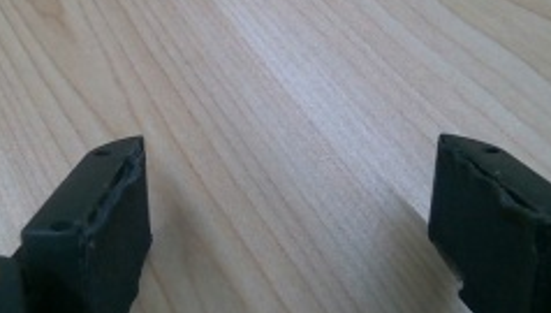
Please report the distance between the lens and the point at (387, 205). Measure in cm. 11.3
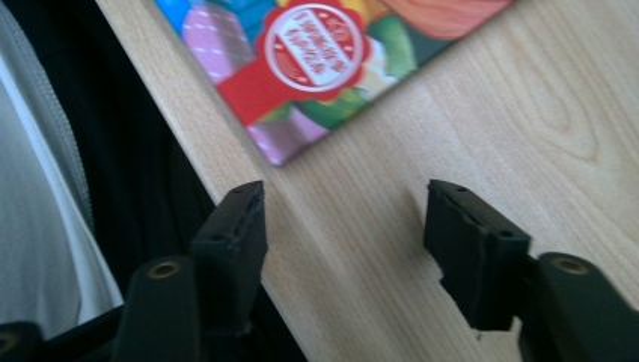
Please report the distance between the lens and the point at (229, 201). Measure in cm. 8.0
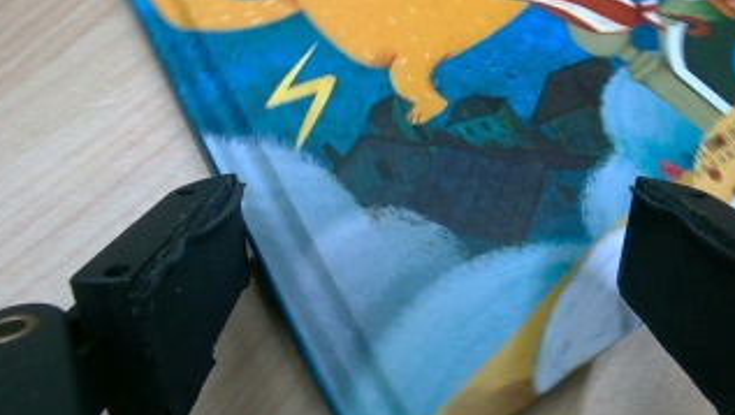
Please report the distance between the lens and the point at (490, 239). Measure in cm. 10.2
